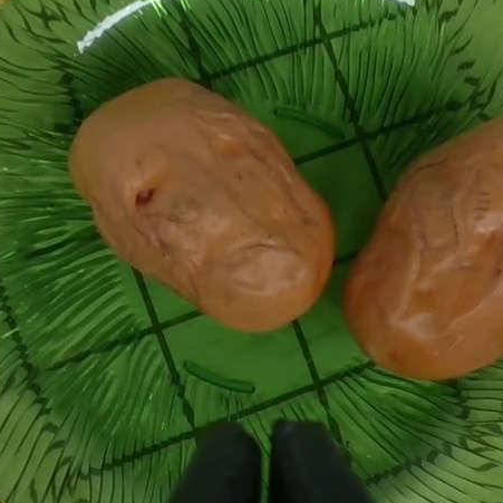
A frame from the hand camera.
How long is one of the potatoes, as best you can tell?
Options: 53 mm | 91 mm
91 mm
I need the width of one of the potatoes.
Options: 189 mm | 60 mm | 106 mm
60 mm
Work out how far the potatoes is from the camera's viewpoint.
Options: 77 mm | 152 mm | 39 mm | 302 mm
302 mm
